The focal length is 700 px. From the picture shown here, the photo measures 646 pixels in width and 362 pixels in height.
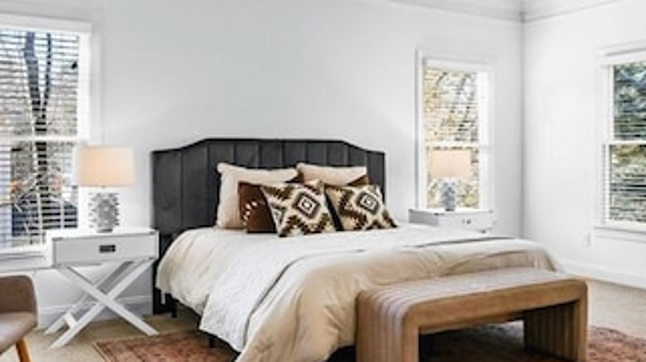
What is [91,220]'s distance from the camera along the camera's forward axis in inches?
189

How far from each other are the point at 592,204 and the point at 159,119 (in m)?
3.77

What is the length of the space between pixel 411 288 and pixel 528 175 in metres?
3.78

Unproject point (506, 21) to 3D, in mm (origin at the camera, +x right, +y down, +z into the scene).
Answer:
(1811, -1579, 6678)

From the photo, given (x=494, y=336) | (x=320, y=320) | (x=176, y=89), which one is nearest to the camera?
(x=320, y=320)

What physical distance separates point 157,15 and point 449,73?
2753 mm

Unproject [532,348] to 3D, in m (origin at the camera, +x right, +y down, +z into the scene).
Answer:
(1.20, 0.96, 3.94)

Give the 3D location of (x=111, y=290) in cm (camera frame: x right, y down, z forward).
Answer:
(-128, 67, 453)

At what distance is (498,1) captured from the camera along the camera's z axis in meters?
6.59

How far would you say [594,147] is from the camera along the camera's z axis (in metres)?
6.06

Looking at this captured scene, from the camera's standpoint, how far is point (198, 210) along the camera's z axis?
16.9 ft

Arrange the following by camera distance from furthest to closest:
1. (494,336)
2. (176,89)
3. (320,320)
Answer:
(176,89) → (494,336) → (320,320)

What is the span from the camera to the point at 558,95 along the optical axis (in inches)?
252

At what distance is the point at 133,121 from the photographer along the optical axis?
5021 mm

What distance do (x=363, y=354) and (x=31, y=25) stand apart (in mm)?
3046

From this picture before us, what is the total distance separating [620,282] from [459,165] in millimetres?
1740

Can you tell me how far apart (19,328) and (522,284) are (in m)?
2.35

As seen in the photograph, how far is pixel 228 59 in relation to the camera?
5.33m

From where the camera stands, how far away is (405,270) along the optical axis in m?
3.62

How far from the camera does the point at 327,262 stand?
3.45 meters

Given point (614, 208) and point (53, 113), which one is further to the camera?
point (614, 208)

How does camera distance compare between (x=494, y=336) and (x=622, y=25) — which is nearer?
(x=494, y=336)
